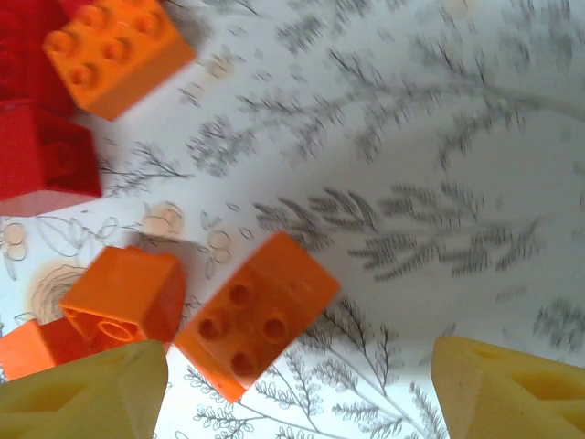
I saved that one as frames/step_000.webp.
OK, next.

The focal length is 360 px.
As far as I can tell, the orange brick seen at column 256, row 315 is 122 mm from the camera.
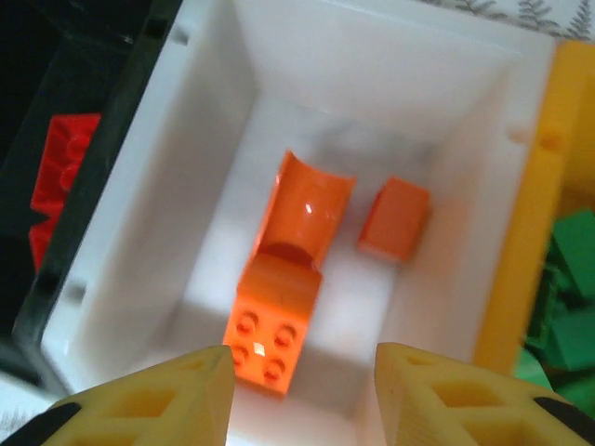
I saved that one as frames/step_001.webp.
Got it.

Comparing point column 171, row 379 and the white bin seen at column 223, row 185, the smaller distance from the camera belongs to point column 171, row 379.
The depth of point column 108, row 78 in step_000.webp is 135 mm.
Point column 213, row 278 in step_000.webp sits 146 mm from the camera.
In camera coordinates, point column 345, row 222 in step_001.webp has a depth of 184 mm.
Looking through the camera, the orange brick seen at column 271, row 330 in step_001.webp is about 146 mm away.
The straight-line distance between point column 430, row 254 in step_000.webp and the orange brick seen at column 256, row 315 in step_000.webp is 68 mm.
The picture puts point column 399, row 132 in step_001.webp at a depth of 187 mm.
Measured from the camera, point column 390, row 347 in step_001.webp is 86 mm away.
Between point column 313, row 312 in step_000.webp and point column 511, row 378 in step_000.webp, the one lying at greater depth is point column 313, row 312 in step_000.webp.
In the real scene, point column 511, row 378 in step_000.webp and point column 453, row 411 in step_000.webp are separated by 21 mm, point to point.
